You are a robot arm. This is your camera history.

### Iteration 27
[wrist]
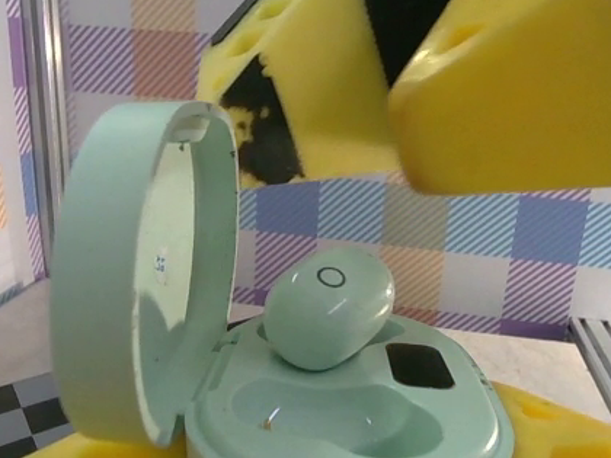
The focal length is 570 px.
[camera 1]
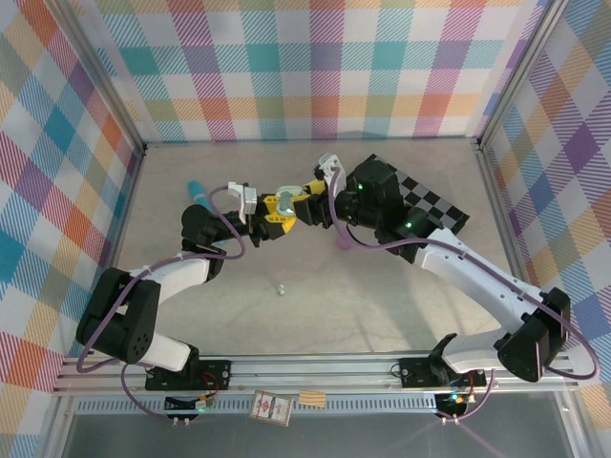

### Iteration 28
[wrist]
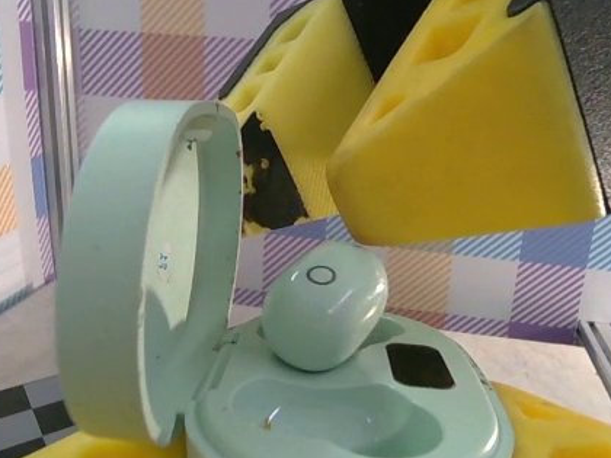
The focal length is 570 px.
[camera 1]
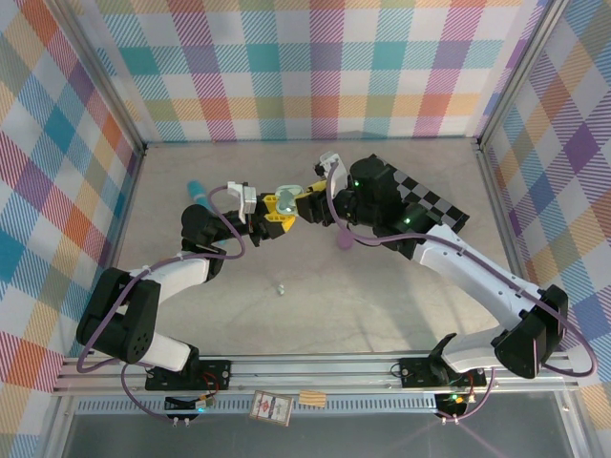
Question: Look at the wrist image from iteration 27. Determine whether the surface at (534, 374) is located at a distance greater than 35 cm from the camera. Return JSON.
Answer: {"estimate": true}

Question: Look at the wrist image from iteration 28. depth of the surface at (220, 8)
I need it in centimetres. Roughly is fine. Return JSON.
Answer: {"estimate_cm": 73}

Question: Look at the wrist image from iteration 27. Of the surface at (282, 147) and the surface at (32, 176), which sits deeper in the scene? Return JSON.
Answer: {"estimate": "surface at (32, 176)"}

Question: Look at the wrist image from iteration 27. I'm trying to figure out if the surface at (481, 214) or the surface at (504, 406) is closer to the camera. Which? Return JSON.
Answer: {"estimate": "surface at (504, 406)"}

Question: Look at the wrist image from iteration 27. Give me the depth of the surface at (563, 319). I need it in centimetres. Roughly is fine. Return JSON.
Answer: {"estimate_cm": 76}

